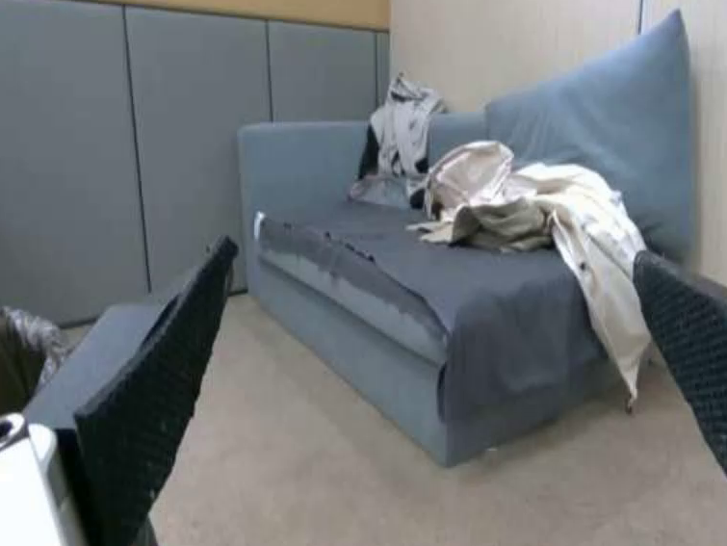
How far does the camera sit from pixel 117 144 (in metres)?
1.728

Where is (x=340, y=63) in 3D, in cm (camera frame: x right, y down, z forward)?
(-10.1, -68.8, 206.5)

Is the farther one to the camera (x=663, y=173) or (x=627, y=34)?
(x=627, y=34)

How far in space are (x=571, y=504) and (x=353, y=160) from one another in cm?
139.6

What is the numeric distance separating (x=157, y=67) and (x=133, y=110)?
0.470ft

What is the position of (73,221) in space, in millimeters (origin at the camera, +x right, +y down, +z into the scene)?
(-1013, -134, 1709)

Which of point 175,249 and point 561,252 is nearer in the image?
point 561,252

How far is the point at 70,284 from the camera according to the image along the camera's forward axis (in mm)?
1743

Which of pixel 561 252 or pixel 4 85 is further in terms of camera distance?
pixel 4 85

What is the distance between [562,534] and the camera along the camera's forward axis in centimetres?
73.3

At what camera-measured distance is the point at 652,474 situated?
0.840 meters

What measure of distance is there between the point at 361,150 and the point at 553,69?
814 mm

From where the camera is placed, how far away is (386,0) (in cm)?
212.4

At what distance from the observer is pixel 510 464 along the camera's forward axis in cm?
90.5

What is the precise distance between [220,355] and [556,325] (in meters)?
0.990

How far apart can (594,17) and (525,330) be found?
82.8 cm

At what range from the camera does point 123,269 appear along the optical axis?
1.809 m

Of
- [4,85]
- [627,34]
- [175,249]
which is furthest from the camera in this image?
[175,249]

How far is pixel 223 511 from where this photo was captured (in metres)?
0.848

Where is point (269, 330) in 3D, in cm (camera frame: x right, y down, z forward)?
(-32.4, 15.0, 164.1)

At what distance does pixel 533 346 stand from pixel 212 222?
1.408m

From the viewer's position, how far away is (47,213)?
5.479ft

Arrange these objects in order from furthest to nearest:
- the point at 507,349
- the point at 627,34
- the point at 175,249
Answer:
the point at 175,249 → the point at 627,34 → the point at 507,349
